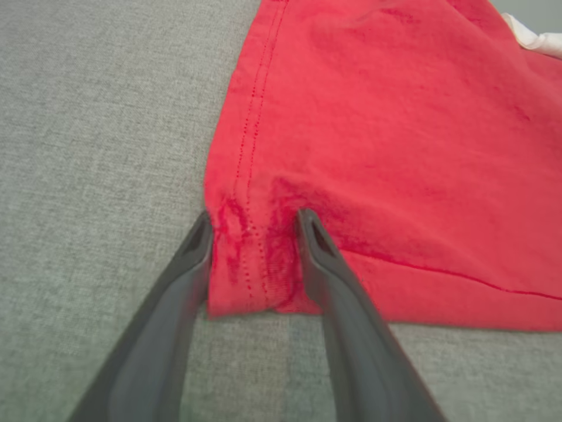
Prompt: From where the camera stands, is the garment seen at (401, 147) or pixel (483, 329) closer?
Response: pixel (483, 329)

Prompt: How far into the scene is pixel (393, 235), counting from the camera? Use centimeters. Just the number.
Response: 11.9

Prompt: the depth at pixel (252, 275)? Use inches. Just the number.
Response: 3.7

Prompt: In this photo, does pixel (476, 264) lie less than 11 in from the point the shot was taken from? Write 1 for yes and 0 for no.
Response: 1

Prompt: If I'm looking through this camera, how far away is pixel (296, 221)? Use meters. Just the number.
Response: 0.104

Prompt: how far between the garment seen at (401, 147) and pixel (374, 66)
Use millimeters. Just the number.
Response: 62

